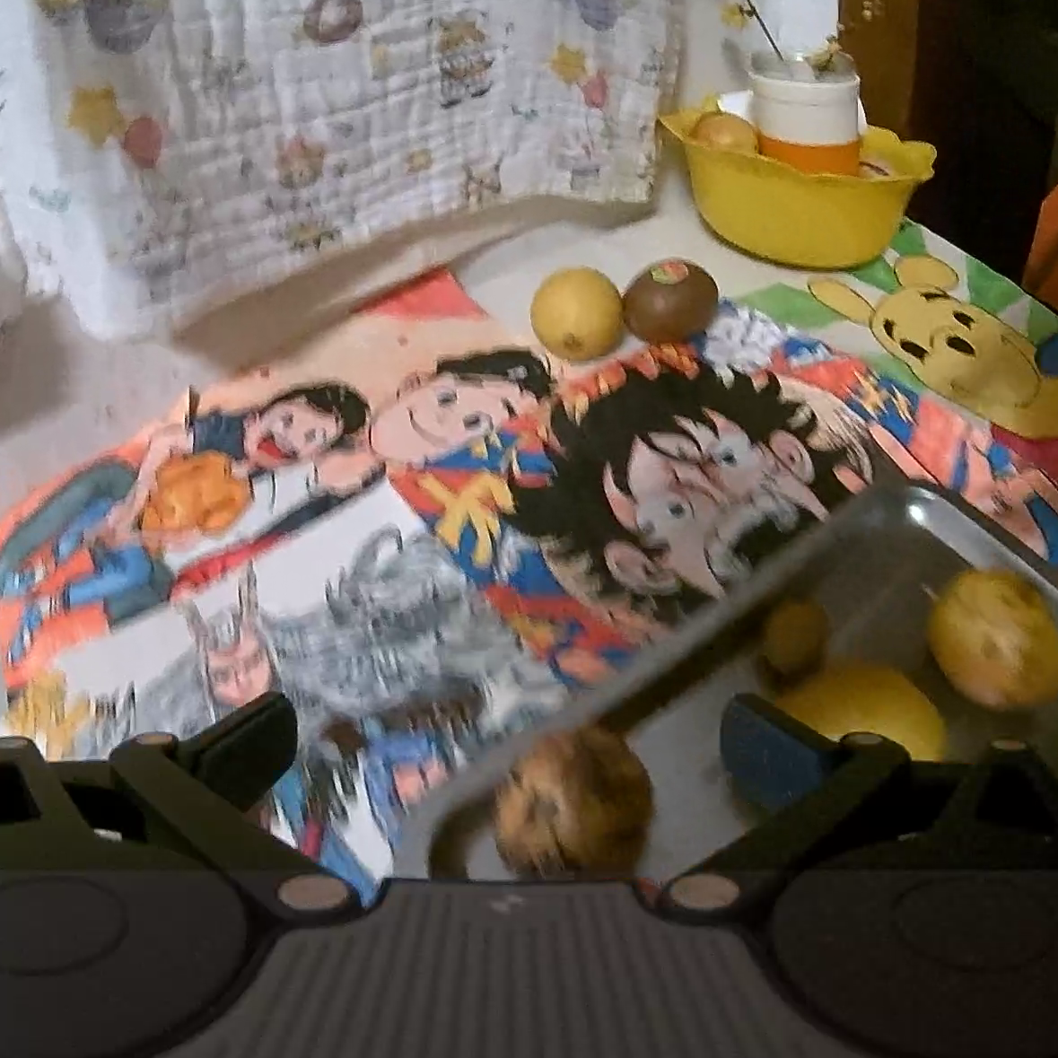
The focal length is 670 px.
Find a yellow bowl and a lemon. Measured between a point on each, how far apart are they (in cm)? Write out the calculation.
Yellow bowl: at (779, 213), depth ≈ 40.5 cm
Lemon: at (574, 314), depth ≈ 36.8 cm
Offset in the image plane ≈ 18.6 cm
Depth offset = 40.5 - 36.8 = 3.7 cm
Total distance = sqrt(offset in the image plane^2 + depth offset^2) = sqrt(18.6^2 + 3.7^2) = 19.0 cm
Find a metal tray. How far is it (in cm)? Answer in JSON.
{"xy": [873, 565], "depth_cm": 27.7}
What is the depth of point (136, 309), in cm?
27.5
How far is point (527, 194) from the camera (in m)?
0.421
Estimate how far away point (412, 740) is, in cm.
24.6
